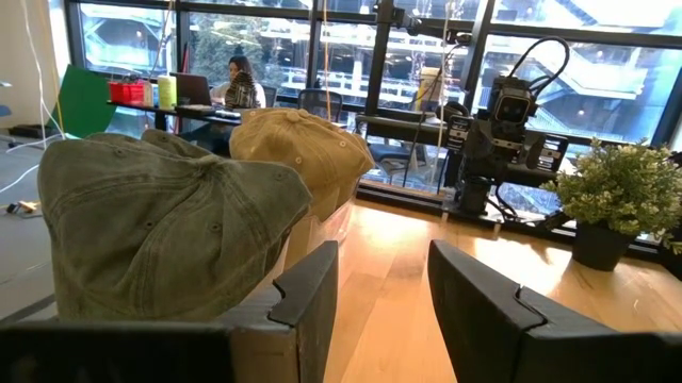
Tell me if the tan hat seen at (285,136) is further right than the fingers. -> Nope.
Looking at the image, is the button seen at (292,116) situated on the gripper's left or right? -> Left.
Does the grey hat seen at (172,217) lie on the left-hand or right-hand side of the gripper? -> Left.
How much further along its pointing direction must the tool tip go to reach the level of the button seen at (292,116)? -> ~36.9 centimeters.
